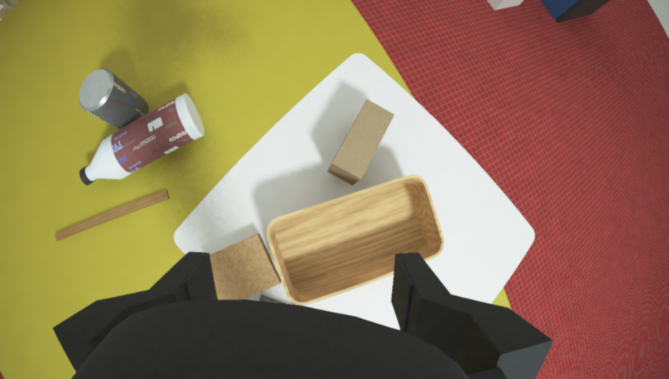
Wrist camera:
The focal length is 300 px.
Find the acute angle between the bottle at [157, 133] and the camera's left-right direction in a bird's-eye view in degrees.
25 degrees
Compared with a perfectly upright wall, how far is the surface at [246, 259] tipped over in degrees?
90 degrees
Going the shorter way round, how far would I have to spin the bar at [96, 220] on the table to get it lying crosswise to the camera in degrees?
18 degrees
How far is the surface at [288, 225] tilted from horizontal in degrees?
0 degrees
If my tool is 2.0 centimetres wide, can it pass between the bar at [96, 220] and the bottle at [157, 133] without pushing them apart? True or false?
True
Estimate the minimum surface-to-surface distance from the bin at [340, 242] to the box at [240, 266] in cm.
0.9 centimetres
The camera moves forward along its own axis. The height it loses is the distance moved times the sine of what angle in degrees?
82 degrees
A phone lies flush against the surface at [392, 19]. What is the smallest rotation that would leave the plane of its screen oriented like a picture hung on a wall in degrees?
90 degrees
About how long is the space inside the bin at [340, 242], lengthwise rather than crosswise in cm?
21.2 centimetres
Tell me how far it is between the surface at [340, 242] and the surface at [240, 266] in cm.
14.9 centimetres
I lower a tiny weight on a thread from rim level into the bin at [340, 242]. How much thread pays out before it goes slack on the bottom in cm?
6.6 centimetres
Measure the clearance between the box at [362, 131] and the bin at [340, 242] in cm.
1.3 centimetres
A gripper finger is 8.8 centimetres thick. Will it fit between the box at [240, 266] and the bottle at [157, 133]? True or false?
True
